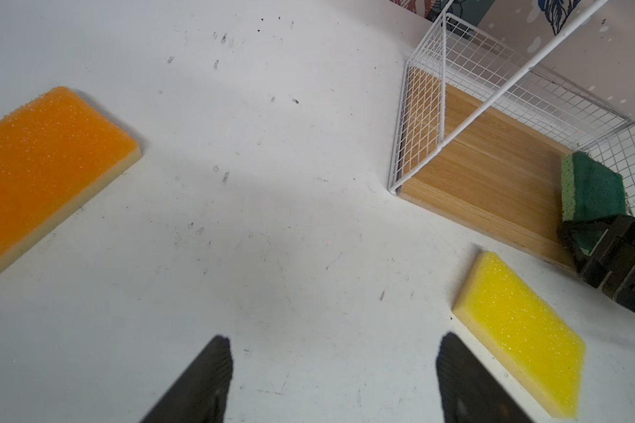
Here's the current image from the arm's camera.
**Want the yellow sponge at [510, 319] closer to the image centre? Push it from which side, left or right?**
right

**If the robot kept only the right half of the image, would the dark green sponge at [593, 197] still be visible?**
yes

